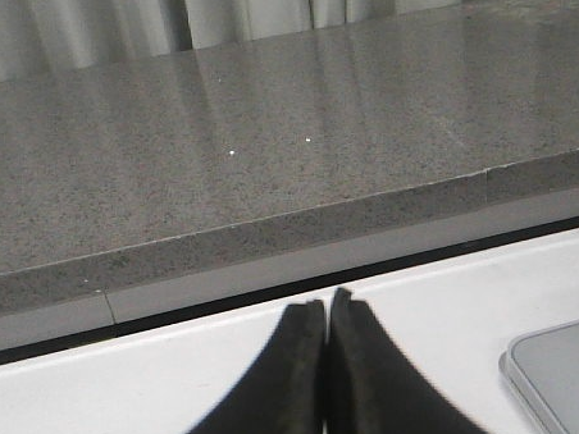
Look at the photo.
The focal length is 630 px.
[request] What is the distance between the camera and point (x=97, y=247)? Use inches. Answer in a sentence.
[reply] The z-distance from the camera to point (x=97, y=247) is 22.4 inches.
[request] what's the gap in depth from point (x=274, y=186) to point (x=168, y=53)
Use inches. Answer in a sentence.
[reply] The depth gap between point (x=274, y=186) and the farther point (x=168, y=53) is 19.6 inches.
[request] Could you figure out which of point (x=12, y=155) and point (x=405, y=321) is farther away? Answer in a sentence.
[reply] From the camera's viewpoint, the farther of point (x=12, y=155) and point (x=405, y=321) is point (x=12, y=155).
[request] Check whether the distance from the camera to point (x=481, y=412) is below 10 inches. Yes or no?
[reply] No.
